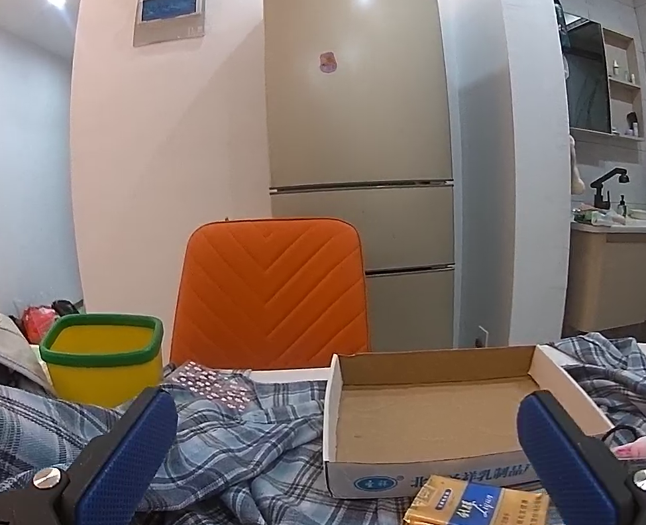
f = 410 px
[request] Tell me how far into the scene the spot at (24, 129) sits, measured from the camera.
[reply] 8.1 feet
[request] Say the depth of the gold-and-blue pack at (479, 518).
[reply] 0.6 feet
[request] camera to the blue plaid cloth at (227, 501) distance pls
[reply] 0.8 feet
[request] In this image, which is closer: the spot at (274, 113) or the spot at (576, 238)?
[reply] the spot at (274, 113)
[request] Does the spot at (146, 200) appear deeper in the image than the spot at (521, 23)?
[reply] yes
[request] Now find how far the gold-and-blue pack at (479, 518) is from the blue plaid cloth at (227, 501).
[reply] 0.6 feet
